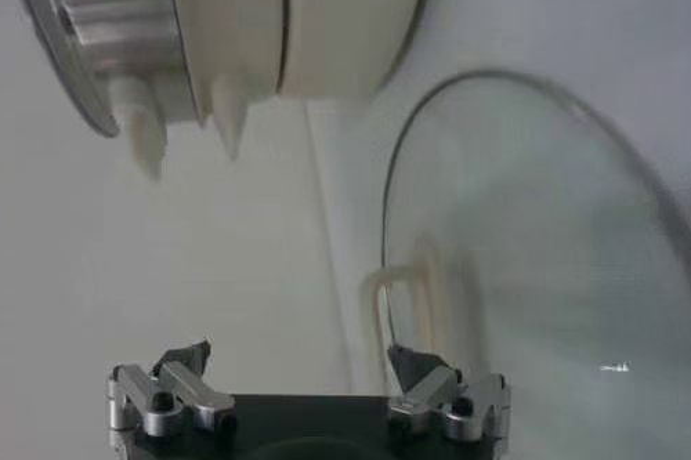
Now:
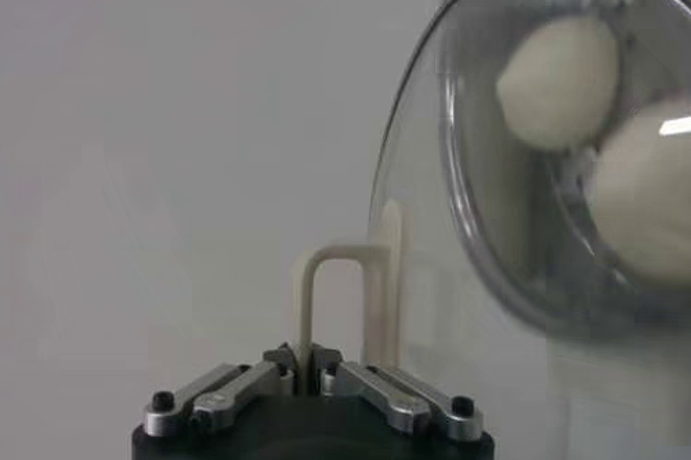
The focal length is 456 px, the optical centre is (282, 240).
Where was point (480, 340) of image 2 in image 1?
[253, 260]
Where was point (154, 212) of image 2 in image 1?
out of view
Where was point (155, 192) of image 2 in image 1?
out of view
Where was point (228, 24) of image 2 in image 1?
[0, 36]
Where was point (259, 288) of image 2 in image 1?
[56, 247]
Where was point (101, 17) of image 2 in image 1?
out of view
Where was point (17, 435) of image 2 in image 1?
out of view
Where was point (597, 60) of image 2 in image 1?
out of view
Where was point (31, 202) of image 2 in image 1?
out of view
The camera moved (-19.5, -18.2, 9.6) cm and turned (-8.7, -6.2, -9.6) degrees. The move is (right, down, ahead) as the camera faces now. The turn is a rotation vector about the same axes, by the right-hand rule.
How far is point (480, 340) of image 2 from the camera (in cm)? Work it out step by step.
Match in image 1: (253, 260)
Lens distortion: small
Without the rotation = (253, 260) rotated by (8.7, 6.2, 9.6) degrees = (305, 190)
Parallax in x = 305 - 480 = -175 px
Pixels from centre = 305 - 282 = 23 px
Depth = (focal length * move right - pixels from centre * move ahead) / parallax = (456 * (-19.5) - 23 * 9.6) / (-175) = (-8892 - 220.8) / (-175) = -9112.8 / (-175) = 52.1 cm
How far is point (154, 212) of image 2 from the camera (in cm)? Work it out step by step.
Match in image 1: out of view, so can't triangulate
Depth: about 51.2 cm
